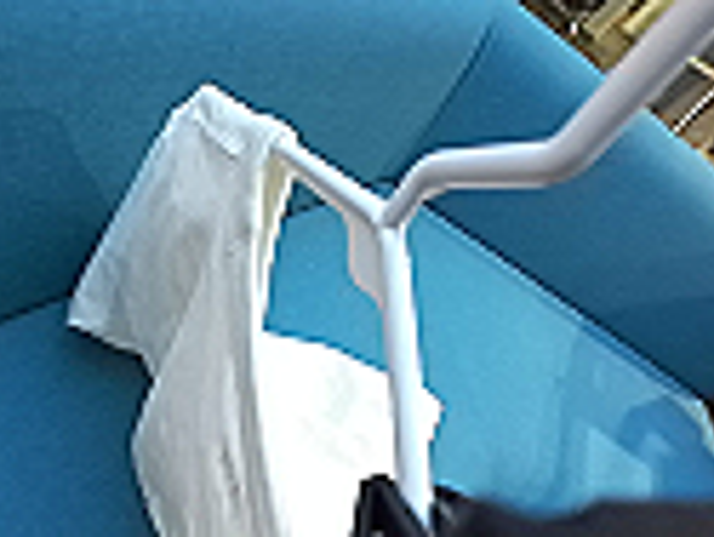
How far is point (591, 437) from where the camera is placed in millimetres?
845

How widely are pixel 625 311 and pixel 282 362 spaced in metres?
0.794

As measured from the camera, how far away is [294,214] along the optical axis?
29.17 inches

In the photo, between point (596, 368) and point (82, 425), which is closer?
point (82, 425)

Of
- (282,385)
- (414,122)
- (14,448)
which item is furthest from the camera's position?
(414,122)

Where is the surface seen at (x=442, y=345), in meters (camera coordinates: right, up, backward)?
(0.123, -0.113, -0.764)

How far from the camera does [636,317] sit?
1073 millimetres

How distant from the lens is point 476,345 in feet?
2.667

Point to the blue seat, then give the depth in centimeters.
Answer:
(2,414), 38.1 centimeters

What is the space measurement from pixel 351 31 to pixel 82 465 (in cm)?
48.6

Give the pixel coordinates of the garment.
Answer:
[202,328]

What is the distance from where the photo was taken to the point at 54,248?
418mm

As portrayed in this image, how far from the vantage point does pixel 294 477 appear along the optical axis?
18.99 inches

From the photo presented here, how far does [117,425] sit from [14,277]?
15.5 centimetres

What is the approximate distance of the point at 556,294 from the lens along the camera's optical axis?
3.508 ft

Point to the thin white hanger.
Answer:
(402, 299)

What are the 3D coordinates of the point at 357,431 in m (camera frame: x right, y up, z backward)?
(-0.001, -0.178, -0.558)

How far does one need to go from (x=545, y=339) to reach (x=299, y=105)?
62.8 cm

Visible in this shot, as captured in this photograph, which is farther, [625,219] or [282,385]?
[625,219]

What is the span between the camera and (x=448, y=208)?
0.994 metres
